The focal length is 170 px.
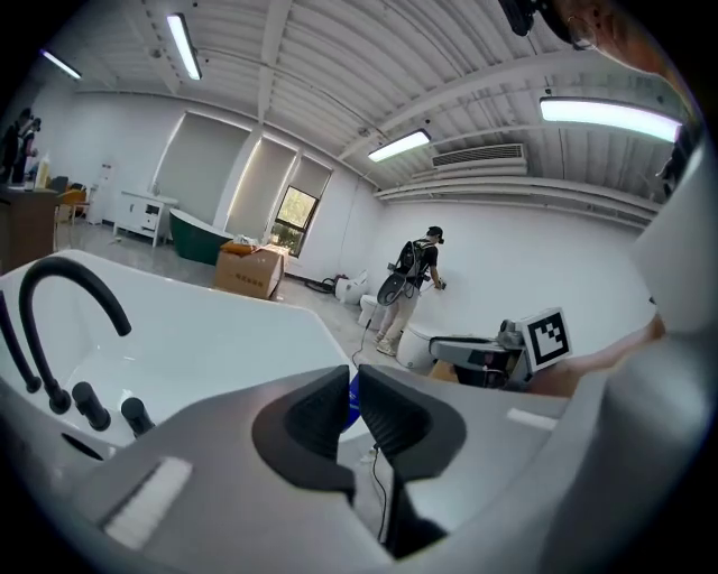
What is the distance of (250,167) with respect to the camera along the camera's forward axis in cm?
262.6

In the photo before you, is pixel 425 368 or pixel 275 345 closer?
pixel 275 345

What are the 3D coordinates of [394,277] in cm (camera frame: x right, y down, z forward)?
(48.6, -7.8, 211.2)

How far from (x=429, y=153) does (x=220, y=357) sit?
340.5 centimetres

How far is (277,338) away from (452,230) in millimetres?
2971

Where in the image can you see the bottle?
[353, 409]

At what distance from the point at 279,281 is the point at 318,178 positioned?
8.708 ft

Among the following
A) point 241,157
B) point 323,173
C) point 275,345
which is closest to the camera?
point 275,345

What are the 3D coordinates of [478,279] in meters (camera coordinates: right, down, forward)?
(1.756, -0.056, 2.120)

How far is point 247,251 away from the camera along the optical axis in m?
1.86

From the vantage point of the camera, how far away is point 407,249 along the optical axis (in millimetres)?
2077

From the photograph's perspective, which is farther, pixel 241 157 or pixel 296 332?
pixel 241 157

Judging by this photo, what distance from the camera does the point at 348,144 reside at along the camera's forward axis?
2.72 meters

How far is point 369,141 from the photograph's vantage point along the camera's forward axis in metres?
2.45

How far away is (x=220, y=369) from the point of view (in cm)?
64.0

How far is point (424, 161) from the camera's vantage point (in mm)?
2432

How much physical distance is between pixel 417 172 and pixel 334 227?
213.2 centimetres

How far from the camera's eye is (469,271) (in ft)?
7.39
